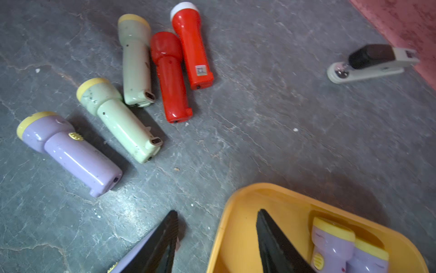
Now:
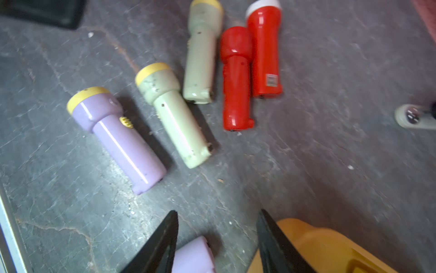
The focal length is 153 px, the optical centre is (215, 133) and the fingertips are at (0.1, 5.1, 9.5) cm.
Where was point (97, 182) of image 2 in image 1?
[62, 197]
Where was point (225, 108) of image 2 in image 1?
[164, 104]
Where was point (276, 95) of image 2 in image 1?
[212, 82]
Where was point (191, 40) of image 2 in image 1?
[123, 53]
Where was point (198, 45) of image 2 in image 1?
[128, 55]
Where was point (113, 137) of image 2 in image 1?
[64, 151]
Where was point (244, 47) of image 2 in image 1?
[171, 48]
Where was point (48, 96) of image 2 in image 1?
[6, 132]
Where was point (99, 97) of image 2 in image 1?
[44, 120]
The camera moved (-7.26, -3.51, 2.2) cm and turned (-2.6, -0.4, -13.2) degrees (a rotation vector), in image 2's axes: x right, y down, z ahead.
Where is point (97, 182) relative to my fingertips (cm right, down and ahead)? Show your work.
Match in image 1: (62, 197)
Lens distortion: small
Corrected for the turn = (62, 197) rotated by (2.6, 0.4, 13.2) degrees = (56, 153)
Shift in x = 56 − 97 = -41 px
Pixels from centre = 56 − 215 = -159 px
Depth = (focal length × move right − pixels from centre × move ahead) ÷ shift = (153 × (-7.26) − (-159) × 2.2) ÷ (-41) = (-1110.78 − (-349.8)) ÷ (-41) = -760.98 ÷ (-41) = 18.6 cm
Right of the camera ≈ -14.4 cm
Down from the camera ≈ 5.5 cm
Offset = (right, down, depth) − fingertips = (-14.4, 5.5, 18.6) − (0.1, 5.1, 9.5) = (-14.5, 0.4, 9.1) cm
Is that point where the fingertips would close? no
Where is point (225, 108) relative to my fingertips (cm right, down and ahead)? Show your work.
Match in image 1: (164, 104)
Lens distortion: small
Corrected for the turn = (164, 104) rotated by (2.6, 0.4, 13.2) degrees = (173, 86)
Shift in x = 173 − 225 = -52 px
Pixels from centre = 173 − 215 = -42 px
Depth = (focal length × move right − pixels from centre × move ahead) ÷ shift = (153 × (-7.26) − (-42) × 2.2) ÷ (-52) = (-1110.78 − (-92.4)) ÷ (-52) = -1018.38 ÷ (-52) = 19.6 cm
Right of the camera ≈ 1.3 cm
Down from the camera ≈ -3.0 cm
Offset = (right, down, depth) − fingertips = (1.3, -3.0, 19.6) − (0.1, 5.1, 9.5) = (1.2, -8.1, 10.1) cm
Is that point where the fingertips would close? no
